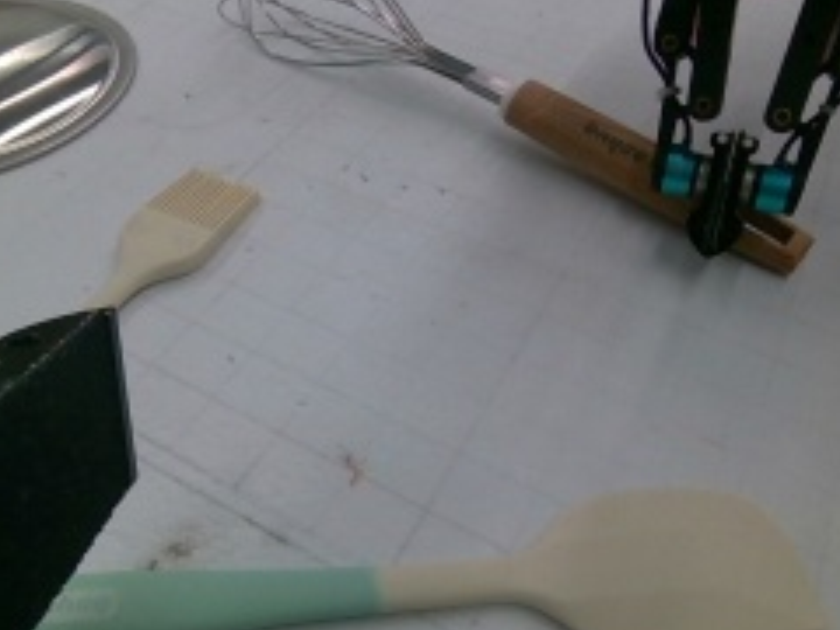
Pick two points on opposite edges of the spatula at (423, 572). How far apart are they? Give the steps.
Real size ≈ 16.9 cm
Edges: (120, 572), (803, 572)
Size in pixels = 803 - 120 = 683 px
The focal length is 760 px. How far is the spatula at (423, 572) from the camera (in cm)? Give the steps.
Distance = focal length × real size / size in pixels = 760 × 16.9 / 683 = 18.8 cm
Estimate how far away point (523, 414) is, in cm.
22.1
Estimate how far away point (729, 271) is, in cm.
26.3
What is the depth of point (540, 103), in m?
0.289
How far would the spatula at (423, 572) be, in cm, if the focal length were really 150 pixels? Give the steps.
Distance = focal length × real size / size in pixels = 150 × 16.9 / 683 = 3.7 cm
